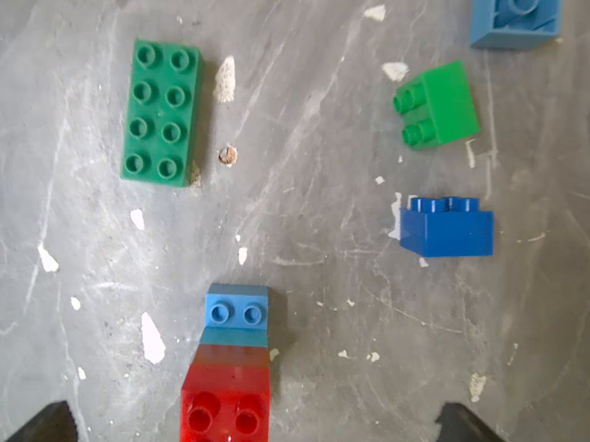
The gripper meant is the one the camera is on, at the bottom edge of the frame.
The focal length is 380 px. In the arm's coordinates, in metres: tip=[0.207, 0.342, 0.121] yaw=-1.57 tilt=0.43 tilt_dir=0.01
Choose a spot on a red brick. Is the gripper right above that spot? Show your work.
Red brick: pixel (224, 435)
Where the gripper would land: (249, 314)
Error right in the picture ≈ -0.009 m
Error up in the picture ≈ -0.024 m
Picture right, in the arm's axes = (cos(yaw), sin(yaw)) = (cos(-1.57), sin(-1.57)) = (0.001, -1.000)
Picture up, in the arm's axes = (-sin(yaw), cos(yaw)) = (1.000, 0.001)
Move = error right · picture right + error up · picture up = -0.009 · (0.001, -1.000) + (-0.024) · (1.000, 0.001) = (-0.024, 0.009) m
New position = tip + move = (0.207, 0.342) + (-0.024, 0.009) = (0.183, 0.351) m
Distance to move = √((-0.024)² + 0.009²) = 0.026 m
Lined up (within 0.02 m)? 0.026 ≥ 0.02, so no
